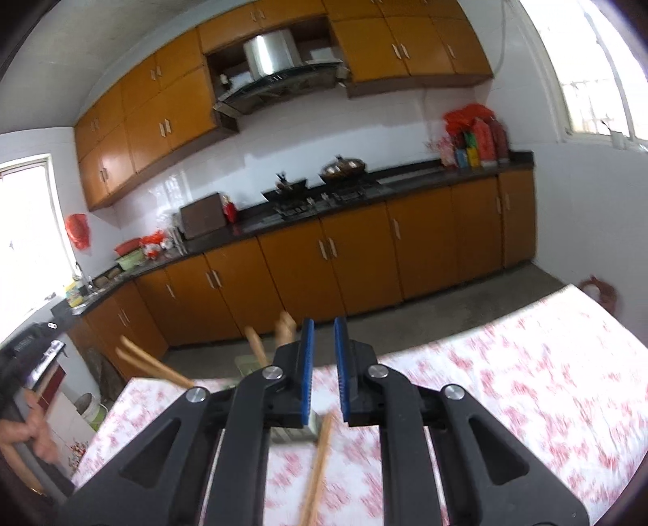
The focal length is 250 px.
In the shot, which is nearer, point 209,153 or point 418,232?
point 418,232

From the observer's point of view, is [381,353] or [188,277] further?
[188,277]

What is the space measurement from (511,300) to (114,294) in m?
2.619

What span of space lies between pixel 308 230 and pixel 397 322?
2.496 ft

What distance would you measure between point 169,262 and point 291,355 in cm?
167.0

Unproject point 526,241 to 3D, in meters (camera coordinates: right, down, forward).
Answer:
(1.440, -0.161, 1.324)

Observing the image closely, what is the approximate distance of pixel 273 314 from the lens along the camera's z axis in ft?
5.109

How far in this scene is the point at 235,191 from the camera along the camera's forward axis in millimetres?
1806

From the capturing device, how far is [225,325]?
5.251ft

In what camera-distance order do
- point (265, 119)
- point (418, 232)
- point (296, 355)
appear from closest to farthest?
point (296, 355) < point (418, 232) < point (265, 119)

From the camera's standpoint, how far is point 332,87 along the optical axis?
1.509 m

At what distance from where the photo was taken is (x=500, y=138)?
1.264m

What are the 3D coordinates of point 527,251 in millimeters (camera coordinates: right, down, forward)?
(1478, -91, 1354)

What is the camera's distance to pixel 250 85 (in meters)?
1.138

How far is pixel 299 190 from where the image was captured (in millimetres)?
1478

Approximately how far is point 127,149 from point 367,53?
1.847m

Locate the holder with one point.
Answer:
(246, 362)

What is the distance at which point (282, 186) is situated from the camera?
1376 millimetres
